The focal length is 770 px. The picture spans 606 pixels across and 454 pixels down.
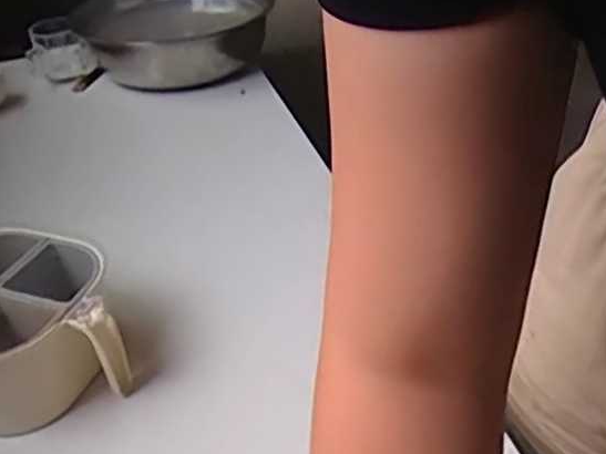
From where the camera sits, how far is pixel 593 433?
504 millimetres

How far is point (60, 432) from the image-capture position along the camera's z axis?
53.9 centimetres

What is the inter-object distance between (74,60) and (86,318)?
609 millimetres

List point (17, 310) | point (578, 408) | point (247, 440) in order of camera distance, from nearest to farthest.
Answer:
point (578, 408)
point (17, 310)
point (247, 440)

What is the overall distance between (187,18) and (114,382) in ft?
2.110

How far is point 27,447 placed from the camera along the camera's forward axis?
528 millimetres

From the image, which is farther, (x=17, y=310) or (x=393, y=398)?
(x=17, y=310)

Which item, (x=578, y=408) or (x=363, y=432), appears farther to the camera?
(x=578, y=408)

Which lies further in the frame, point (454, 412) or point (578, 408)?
point (578, 408)

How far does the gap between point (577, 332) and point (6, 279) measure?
0.403 m

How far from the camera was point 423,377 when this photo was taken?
31.4 centimetres

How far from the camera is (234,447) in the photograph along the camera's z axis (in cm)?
59.8

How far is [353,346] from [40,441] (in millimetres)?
308

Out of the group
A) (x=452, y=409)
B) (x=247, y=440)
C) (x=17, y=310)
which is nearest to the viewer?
(x=452, y=409)

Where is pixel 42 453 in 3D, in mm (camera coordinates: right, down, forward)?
(-181, 158, 527)

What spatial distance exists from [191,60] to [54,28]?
0.205m

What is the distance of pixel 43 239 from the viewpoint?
60.7 cm

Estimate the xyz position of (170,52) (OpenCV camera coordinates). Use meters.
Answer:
(-0.165, -0.217, 0.953)

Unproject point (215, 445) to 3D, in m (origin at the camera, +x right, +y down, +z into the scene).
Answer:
(-0.068, 0.170, 0.589)

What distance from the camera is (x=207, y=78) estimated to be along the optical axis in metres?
0.972

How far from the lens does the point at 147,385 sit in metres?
0.578

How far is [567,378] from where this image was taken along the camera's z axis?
1.596 feet

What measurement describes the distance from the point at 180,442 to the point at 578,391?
287 mm
